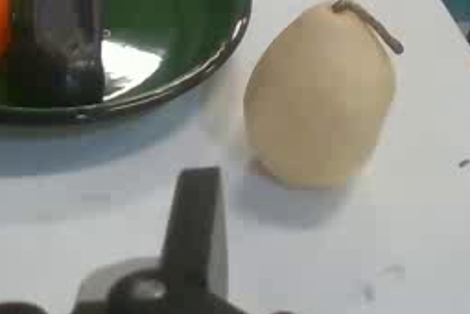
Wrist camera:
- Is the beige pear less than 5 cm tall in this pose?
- No.
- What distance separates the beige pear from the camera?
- 50.8 cm.
